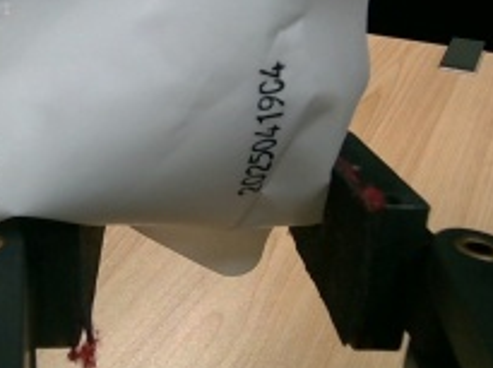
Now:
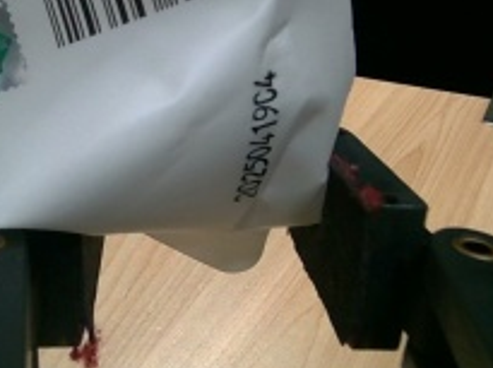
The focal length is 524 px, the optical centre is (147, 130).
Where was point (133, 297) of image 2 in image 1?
hidden
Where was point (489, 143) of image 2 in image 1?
[444, 86]
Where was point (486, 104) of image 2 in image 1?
[443, 51]
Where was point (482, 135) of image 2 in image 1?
[438, 80]
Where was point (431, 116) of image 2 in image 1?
[390, 62]
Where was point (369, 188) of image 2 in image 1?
on the gripper
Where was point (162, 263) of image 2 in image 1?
hidden
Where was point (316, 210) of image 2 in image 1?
on the gripper
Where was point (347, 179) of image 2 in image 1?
on the gripper
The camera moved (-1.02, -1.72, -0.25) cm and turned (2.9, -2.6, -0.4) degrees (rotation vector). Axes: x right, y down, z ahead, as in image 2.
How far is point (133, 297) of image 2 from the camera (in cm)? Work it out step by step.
In image 1: hidden, so can't triangulate
Depth by eye ≈ 24.5 cm
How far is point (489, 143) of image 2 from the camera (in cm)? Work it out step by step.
In image 1: (444, 86)
Lens distortion: small
With the camera's turn undone = (444, 86) rotated by (-2.9, 2.6, 0.4) degrees = (476, 114)
Disparity in y = 114 - 143 = -29 px
Pixels from centre = 114 - 130 = -16 px
Depth = (focal length · move down - pixels from centre · move ahead) / disparity = (524 · (-1.72) - (-16) · (-0.25)) / (-29) = (-901.28 - 4) / (-29) = -905.28 / (-29) = 31.2 cm
